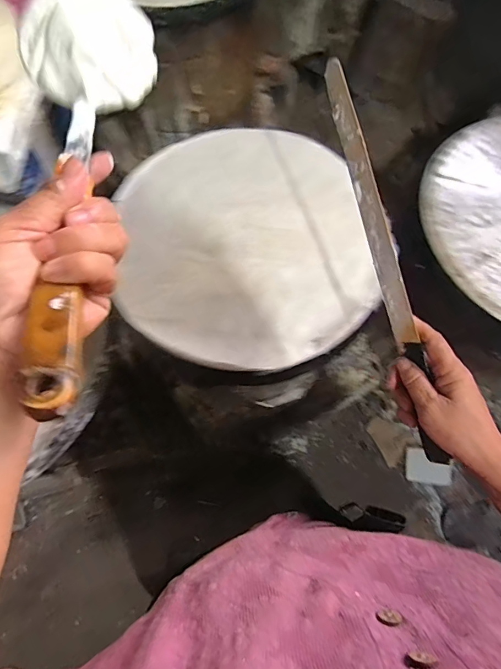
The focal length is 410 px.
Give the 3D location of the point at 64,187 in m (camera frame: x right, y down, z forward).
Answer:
(-0.099, -0.078, 0.219)

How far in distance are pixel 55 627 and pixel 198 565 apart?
106.7 cm

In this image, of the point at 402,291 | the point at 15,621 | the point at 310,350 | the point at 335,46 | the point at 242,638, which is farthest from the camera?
the point at 335,46

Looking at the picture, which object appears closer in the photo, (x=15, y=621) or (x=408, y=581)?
(x=408, y=581)

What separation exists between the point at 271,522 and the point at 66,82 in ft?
1.496

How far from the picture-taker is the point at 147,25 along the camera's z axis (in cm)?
33.3

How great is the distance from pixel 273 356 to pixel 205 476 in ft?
2.578

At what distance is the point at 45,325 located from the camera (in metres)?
0.199

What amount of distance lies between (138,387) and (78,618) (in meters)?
0.613

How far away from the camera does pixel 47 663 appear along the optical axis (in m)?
1.046

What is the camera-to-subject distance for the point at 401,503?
116.6 centimetres

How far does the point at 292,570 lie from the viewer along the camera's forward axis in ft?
0.970

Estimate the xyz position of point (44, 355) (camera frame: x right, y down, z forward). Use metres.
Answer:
(-0.096, 0.010, 0.192)

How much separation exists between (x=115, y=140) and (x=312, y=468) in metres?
1.053

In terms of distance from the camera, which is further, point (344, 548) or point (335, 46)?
point (335, 46)

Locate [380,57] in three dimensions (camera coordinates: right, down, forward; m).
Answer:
(0.479, -1.018, 1.509)

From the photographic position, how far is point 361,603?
269 millimetres

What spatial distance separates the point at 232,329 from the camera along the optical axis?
0.500 metres

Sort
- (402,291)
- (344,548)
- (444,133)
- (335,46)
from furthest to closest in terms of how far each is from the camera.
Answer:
(444,133) > (335,46) > (402,291) > (344,548)

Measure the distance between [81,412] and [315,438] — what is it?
0.805 m

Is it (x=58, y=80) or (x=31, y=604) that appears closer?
(x=58, y=80)

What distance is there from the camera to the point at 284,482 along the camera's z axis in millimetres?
1153

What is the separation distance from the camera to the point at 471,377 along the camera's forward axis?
371mm
